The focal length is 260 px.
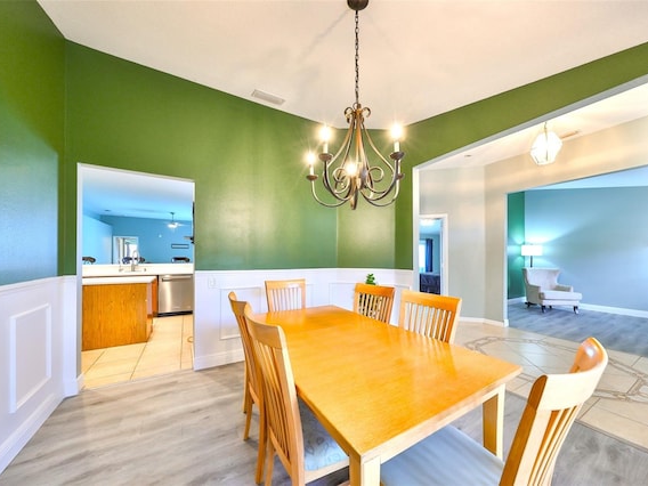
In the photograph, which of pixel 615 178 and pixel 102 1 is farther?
pixel 615 178

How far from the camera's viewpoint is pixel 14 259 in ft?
5.19

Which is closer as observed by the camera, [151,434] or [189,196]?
[151,434]

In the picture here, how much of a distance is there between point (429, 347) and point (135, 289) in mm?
3672

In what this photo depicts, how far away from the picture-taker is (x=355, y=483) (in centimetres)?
73

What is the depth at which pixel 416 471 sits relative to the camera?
972 millimetres

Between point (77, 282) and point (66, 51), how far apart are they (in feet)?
6.51

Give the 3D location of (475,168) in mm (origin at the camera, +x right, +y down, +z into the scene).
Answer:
(2889, -1429, 5119)

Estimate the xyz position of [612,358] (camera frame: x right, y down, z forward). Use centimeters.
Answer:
(345, 139, 324)

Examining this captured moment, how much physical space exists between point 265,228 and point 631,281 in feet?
23.9

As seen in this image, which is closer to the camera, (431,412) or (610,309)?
(431,412)

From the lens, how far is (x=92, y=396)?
86.2 inches

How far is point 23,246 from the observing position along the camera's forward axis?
5.51ft

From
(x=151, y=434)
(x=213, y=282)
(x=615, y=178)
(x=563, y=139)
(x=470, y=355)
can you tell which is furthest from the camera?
(x=615, y=178)

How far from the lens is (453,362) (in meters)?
1.26

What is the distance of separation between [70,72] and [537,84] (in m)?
4.12

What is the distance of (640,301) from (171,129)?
856 centimetres

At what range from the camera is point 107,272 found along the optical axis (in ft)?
14.4

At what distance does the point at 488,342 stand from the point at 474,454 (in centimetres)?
326

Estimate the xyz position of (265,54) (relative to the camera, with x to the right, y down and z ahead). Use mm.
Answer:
(-508, -1615, 2242)

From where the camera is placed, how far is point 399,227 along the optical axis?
11.7ft

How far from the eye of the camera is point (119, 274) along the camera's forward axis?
4.21 m

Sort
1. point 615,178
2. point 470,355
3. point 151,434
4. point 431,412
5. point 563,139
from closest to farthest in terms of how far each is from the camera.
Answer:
1. point 431,412
2. point 470,355
3. point 151,434
4. point 563,139
5. point 615,178
